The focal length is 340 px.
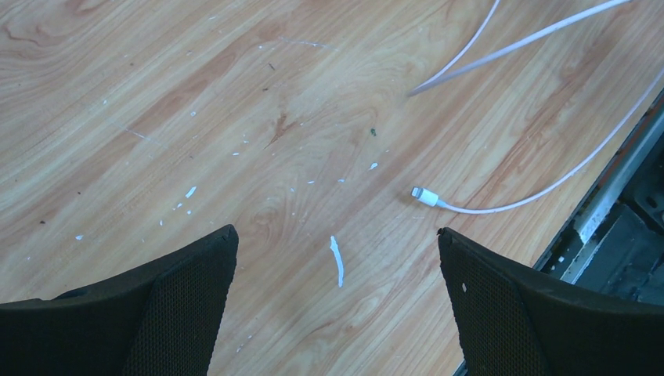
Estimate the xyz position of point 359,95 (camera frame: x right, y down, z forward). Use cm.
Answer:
(1.6, -7.1, 25.1)

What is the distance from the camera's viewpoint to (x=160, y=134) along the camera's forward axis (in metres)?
0.224

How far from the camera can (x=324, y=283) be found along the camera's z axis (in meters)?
0.224

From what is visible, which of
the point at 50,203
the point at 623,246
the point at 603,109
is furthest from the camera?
the point at 603,109

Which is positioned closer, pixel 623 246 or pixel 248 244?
pixel 248 244

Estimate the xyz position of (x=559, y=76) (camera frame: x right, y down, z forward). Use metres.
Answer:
(0.188, -0.098, 0.283)

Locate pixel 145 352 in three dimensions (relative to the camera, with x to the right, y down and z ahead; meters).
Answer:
(-0.047, 0.039, 0.081)

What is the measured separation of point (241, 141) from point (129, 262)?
4.06 inches

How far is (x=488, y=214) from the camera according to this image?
0.824 ft

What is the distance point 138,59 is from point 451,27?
0.784ft

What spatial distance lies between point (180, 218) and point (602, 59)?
368 mm

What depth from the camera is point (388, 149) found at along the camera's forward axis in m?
0.247

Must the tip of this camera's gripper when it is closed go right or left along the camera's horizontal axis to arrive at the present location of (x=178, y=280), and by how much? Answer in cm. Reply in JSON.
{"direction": "left", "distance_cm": 4.6}

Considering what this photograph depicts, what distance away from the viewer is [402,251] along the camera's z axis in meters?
0.236

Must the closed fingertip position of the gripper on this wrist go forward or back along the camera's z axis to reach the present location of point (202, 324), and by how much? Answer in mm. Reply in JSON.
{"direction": "back", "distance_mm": 35}

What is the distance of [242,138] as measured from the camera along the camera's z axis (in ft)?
0.762

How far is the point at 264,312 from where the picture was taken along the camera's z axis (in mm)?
215

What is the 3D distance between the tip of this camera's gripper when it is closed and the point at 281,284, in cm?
8.9

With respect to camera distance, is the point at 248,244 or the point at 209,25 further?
the point at 209,25

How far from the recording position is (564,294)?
0.078 meters

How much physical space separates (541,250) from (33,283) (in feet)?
1.110

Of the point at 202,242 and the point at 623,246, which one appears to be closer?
the point at 202,242

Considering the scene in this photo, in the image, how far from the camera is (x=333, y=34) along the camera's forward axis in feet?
0.844

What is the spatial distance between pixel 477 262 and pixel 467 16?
0.818 ft

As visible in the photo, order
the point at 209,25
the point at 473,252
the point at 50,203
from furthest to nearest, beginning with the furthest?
the point at 209,25
the point at 50,203
the point at 473,252

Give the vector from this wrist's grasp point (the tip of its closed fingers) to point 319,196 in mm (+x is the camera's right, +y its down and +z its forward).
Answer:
(-12, -15, 84)

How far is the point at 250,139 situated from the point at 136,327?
0.557 ft
